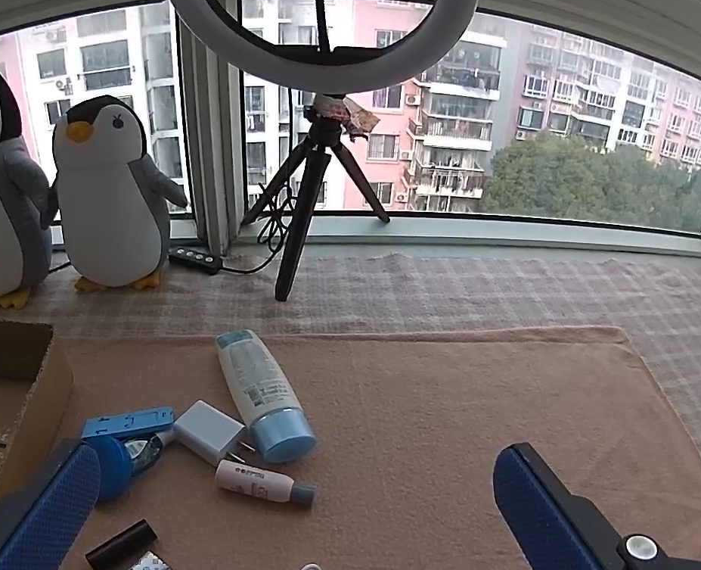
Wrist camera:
Checking: how far is the point at (179, 369) from my camera right now? Answer in m. Tell me briefly.
Roughly 0.394 m.

Checking: how far is the point at (502, 561) from my camera right now? Answer in m. Tell me briefly.
Roughly 0.269 m.

Checking: how far is the point at (485, 378) from my camera right now? Answer in m. Tell me briefly.
Roughly 0.414 m.

Checking: how far is the point at (389, 20) from my camera right now? Answer in m. Tell me briefly.
Roughly 0.467 m.

